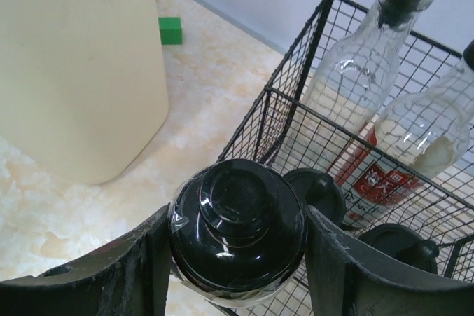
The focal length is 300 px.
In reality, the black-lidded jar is 5.7 centimetres wide.
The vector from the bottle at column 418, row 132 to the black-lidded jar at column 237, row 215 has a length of 16.3 centimetres.
